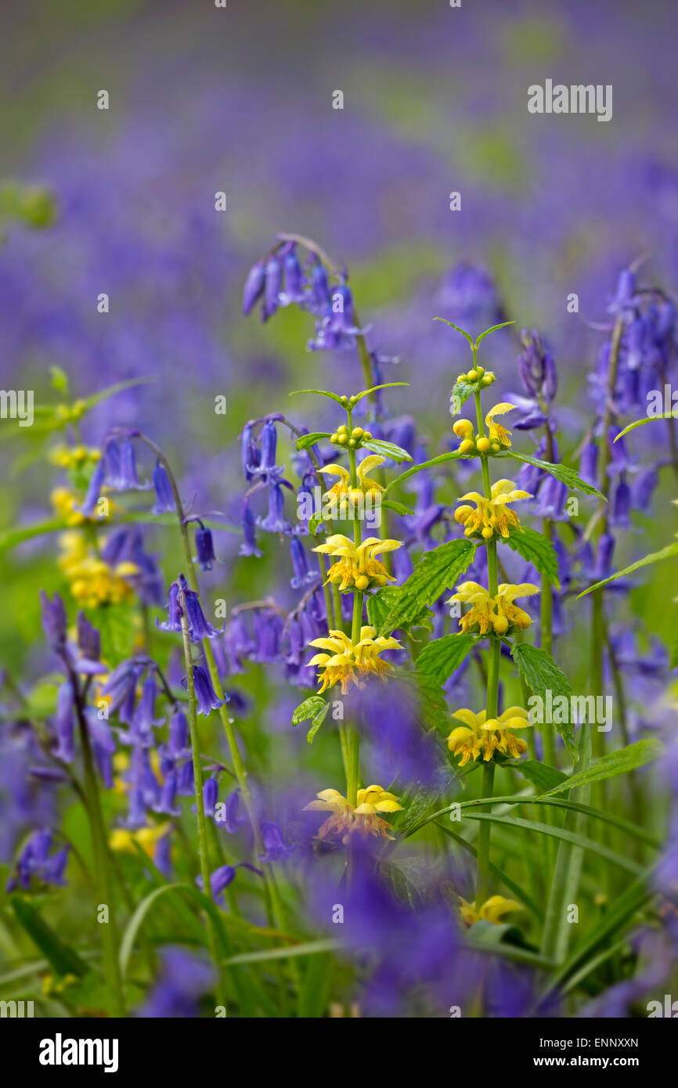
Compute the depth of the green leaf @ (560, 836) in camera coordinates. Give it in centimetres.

31.7cm.

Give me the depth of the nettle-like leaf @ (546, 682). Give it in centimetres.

32.0cm.

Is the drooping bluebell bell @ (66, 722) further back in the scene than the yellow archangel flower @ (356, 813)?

Yes.

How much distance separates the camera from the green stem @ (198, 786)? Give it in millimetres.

348mm.

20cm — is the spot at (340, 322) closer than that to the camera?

No.

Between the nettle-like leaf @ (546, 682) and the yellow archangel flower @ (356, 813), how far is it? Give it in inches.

2.0in.

